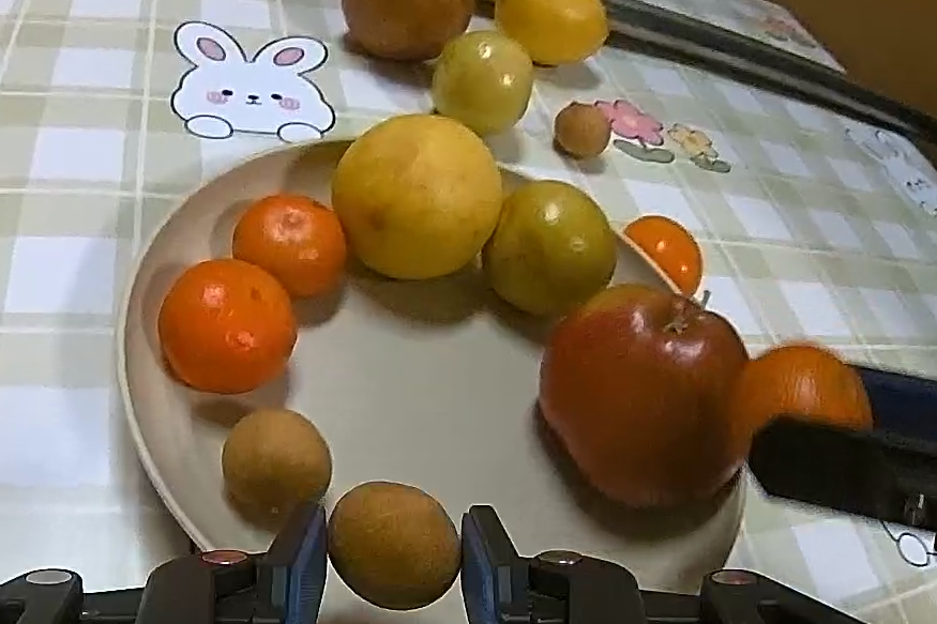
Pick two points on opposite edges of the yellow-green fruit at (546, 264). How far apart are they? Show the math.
True size ~ 4.5 cm
Opposite edges: (527, 311), (579, 189)
Size in the image = sqrt((579 - 527)**2 + (311 - 189)**2) = 133 px
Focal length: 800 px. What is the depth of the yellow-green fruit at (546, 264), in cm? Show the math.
Distance = focal length * true size / size in the image = 800 * 4.5 / 133 = 27.1 cm
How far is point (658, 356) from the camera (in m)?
0.212
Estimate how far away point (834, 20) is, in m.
0.667
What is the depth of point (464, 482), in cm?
23.3
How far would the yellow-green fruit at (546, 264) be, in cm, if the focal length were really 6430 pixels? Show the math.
Distance = focal length * true size / size in the image = 6430 * 4.5 / 133 = 217.6 cm
